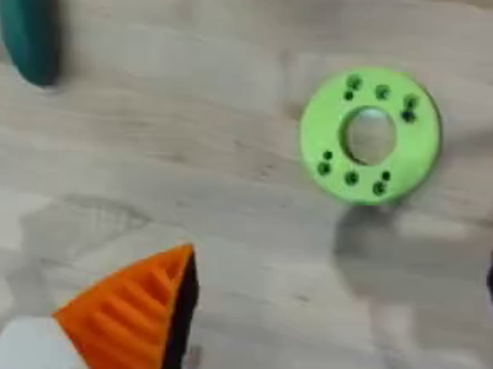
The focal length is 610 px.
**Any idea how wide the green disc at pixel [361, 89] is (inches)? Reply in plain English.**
I'd say 3.5 in.

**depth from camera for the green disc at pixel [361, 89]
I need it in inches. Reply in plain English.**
15.2 in from the camera.

